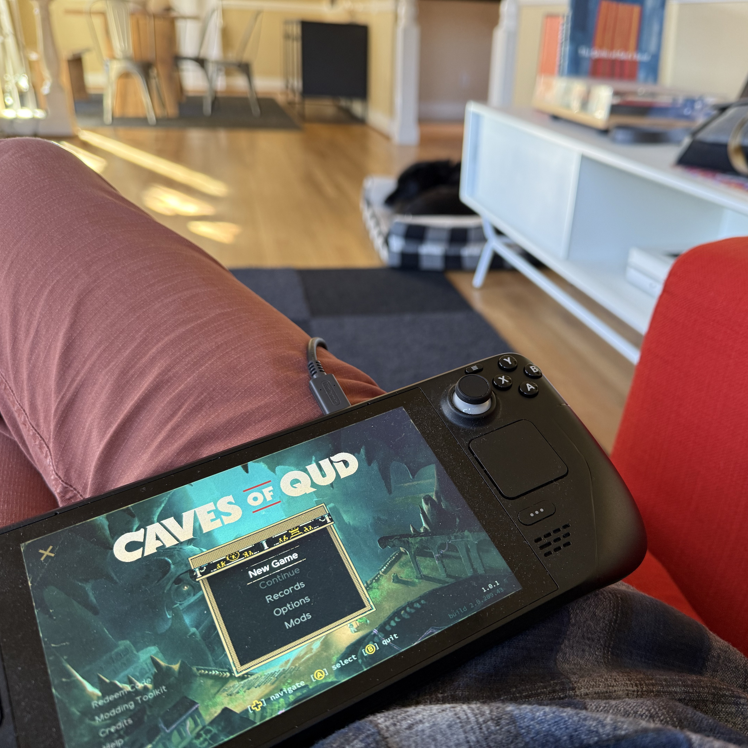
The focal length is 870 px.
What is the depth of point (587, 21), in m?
2.410
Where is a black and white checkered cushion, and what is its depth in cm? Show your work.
Location: (420, 233)
Opposite edges: (360, 208), (504, 266)
Span in pixels = √((504 − 360)² + (266 − 208)²) = 155 px
Actual span ≈ 55.0 cm
Depth = focal length × actual span / span in pixels = 870 × 55.0 / 155 = 308.7 cm
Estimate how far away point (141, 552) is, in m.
0.964
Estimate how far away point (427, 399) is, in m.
1.046
